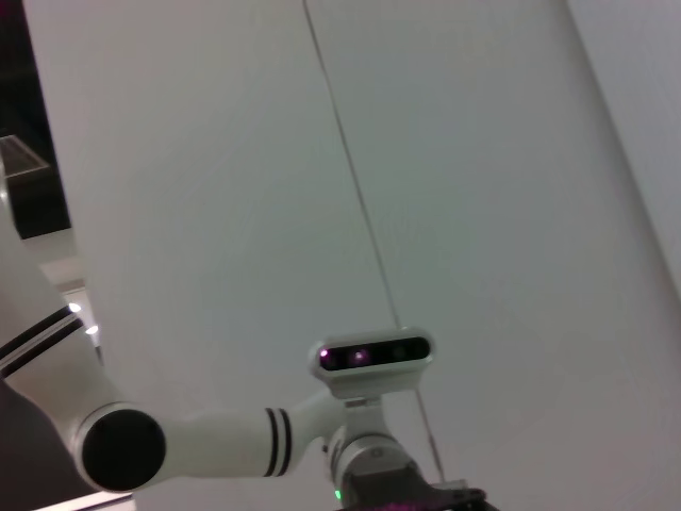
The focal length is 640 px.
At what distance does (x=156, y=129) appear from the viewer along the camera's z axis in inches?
31.91

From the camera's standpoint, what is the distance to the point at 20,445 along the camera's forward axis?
312.3 centimetres

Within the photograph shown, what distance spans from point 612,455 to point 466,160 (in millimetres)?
407

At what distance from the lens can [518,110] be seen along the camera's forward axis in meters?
0.854

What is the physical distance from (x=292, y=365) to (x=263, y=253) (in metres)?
0.141

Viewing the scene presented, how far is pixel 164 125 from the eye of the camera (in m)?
0.812

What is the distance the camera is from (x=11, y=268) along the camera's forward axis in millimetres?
460

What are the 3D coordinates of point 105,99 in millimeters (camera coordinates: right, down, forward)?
(-302, -197, 812)

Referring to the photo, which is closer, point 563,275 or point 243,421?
point 243,421

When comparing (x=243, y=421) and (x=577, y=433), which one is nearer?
(x=243, y=421)

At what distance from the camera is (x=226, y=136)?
0.816 meters

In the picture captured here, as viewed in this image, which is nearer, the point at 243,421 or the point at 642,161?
the point at 243,421

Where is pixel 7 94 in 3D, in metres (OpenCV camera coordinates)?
(-1.220, -0.586, 2.336)

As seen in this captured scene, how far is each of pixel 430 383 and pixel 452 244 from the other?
17.7 cm

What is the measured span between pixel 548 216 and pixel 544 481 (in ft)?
1.076

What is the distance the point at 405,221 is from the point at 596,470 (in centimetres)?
38.0

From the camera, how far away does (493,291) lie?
81.4 cm

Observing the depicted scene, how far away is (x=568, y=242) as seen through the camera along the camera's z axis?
2.728 feet

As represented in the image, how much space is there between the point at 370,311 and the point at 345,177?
0.174 m

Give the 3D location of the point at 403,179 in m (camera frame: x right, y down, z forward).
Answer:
(0.072, -0.100, 0.827)

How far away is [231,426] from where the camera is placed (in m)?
0.492
